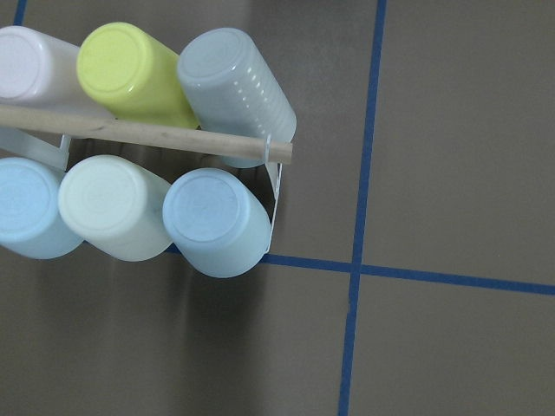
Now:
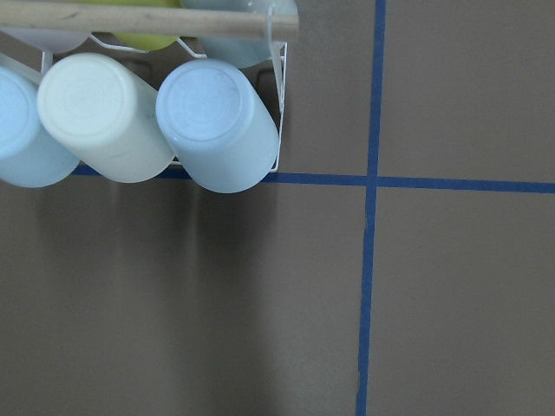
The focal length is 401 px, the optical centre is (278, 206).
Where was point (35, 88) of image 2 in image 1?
[56, 179]
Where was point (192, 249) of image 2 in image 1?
[182, 322]
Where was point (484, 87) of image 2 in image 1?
[461, 190]
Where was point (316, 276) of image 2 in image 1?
[299, 357]
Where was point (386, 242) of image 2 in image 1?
[367, 328]
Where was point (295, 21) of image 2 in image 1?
[289, 148]
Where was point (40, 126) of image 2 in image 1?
[57, 214]
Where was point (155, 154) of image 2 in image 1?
[157, 240]
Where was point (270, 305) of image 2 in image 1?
[253, 384]
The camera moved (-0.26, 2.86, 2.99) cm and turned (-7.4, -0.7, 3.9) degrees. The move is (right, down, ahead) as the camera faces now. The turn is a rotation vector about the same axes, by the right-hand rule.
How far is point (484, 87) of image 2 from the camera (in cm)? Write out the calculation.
Same point in image 1: (461, 190)
Lens distortion: small
With the camera's turn undone = (461, 190) rotated by (7.4, 0.7, -3.9) degrees = (467, 124)
Shift in y = 124 − 87 = 37 px
Pixels from centre = 124 − 206 = -82 px
Depth = (focal length × move down − pixels from centre × move ahead) ÷ shift = (401 × 2.86 − (-82) × 2.99) ÷ 37 = (1146.86 − (-245.18)) ÷ 37 = 1392.04 ÷ 37 = 37.6 cm
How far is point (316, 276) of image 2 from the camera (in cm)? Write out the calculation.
Same point in image 1: (299, 357)
Lens distortion: small
With the camera's turn undone = (299, 357) rotated by (7.4, 0.7, -3.9) degrees = (311, 299)
Shift in y = 299 − 276 = 23 px
Pixels from centre = 299 − 206 = 93 px
Depth = (focal length × move down − pixels from centre × move ahead) ÷ shift = (401 × 2.86 − 93 × 2.99) ÷ 23 = (1146.86 − 278.07) ÷ 23 = 868.79 ÷ 23 = 37.8 cm
